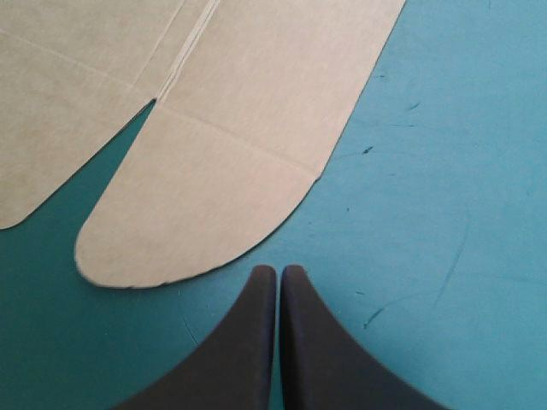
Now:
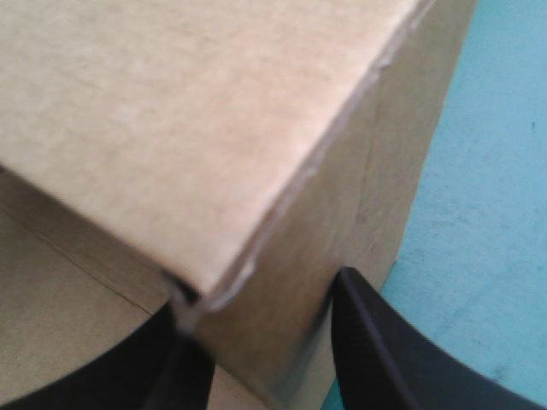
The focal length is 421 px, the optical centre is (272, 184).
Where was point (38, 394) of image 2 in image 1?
on the gripper
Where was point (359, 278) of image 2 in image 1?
on the gripper
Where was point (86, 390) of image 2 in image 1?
on the gripper
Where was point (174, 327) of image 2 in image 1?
on the gripper
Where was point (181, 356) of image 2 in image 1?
on the gripper
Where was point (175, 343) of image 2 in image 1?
on the gripper
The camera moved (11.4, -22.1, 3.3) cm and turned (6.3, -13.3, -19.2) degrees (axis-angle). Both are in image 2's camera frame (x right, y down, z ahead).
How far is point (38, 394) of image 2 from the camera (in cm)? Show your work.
Same point in image 1: it moves with the camera, so can't triangulate
Depth ≈ 6.1 cm
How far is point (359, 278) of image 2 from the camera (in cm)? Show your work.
Same point in image 1: it moves with the camera, so can't triangulate
Depth ≈ 10.9 cm
